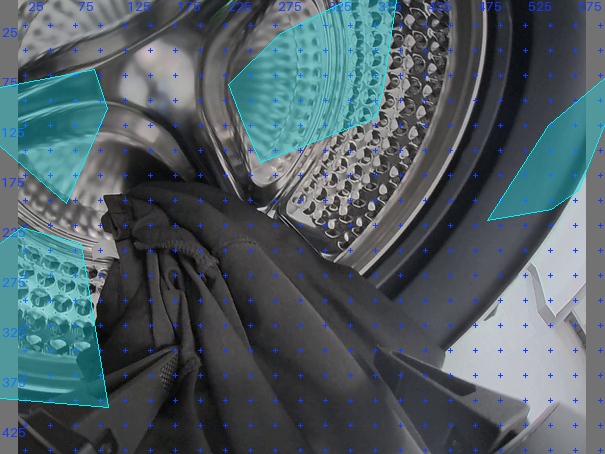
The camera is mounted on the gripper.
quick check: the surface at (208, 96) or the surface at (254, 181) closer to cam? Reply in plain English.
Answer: The surface at (208, 96) is nearer the lens.
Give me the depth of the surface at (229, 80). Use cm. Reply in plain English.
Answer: Around 19.4 cm.
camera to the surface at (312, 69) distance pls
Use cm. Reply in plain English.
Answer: Maybe 24.7 cm.
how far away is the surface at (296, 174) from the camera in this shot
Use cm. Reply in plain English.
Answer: The camera is 33.8 cm from the surface at (296, 174).
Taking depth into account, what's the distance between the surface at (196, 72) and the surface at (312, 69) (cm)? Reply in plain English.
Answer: Best guess: 16.1 cm.
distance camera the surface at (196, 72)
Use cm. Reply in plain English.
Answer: It's about 15.8 cm away.
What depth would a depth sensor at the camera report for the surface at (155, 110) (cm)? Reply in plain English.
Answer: That's 16.1 cm.
